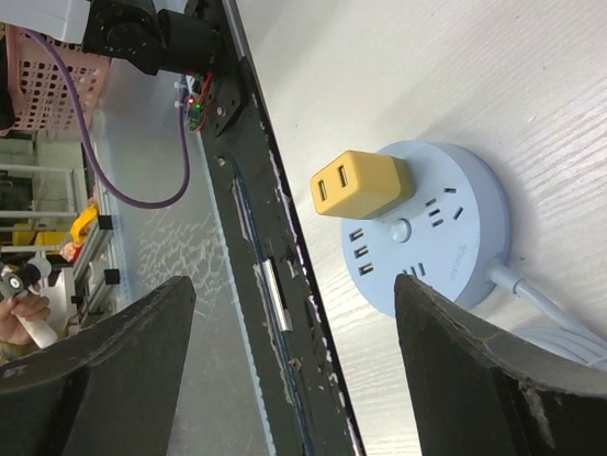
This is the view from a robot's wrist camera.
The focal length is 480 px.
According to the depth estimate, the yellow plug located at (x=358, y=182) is 25 cm from the camera.
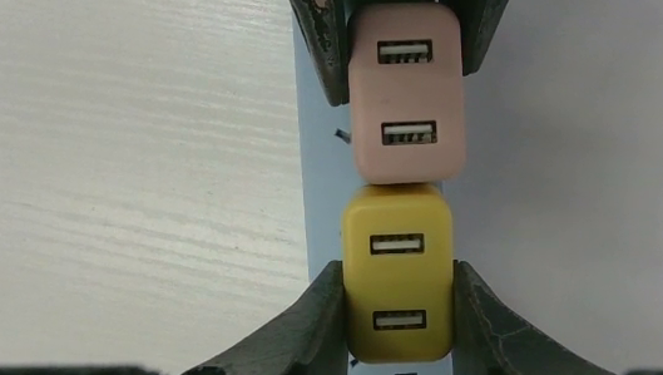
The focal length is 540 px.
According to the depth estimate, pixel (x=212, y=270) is 20 cm from the camera.
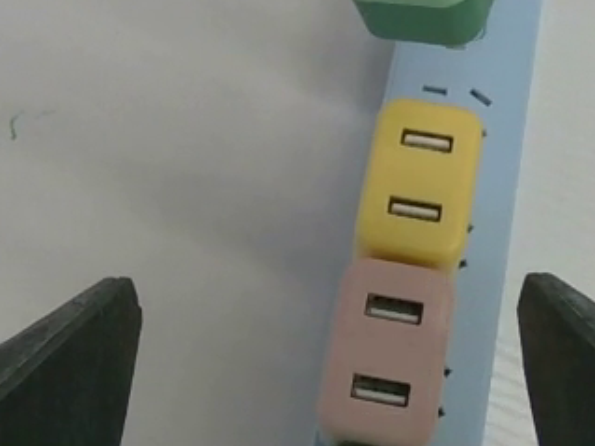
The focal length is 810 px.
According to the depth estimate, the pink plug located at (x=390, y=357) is 17 cm from the camera.
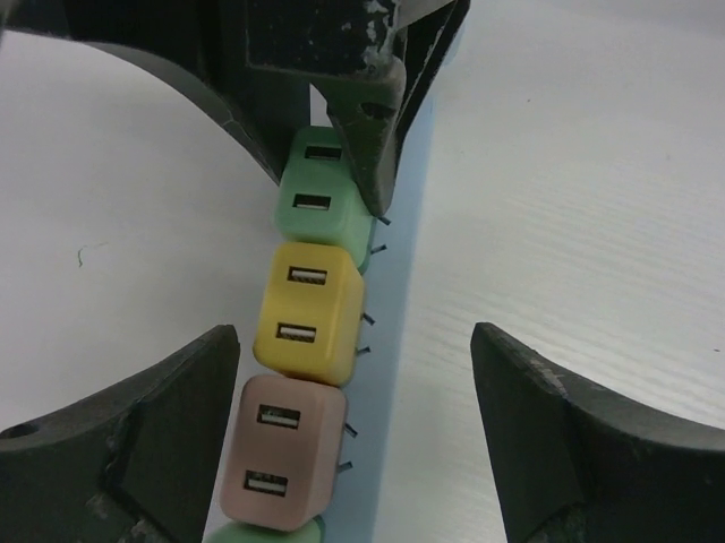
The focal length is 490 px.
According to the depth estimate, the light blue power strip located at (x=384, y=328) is 22 cm from the camera.
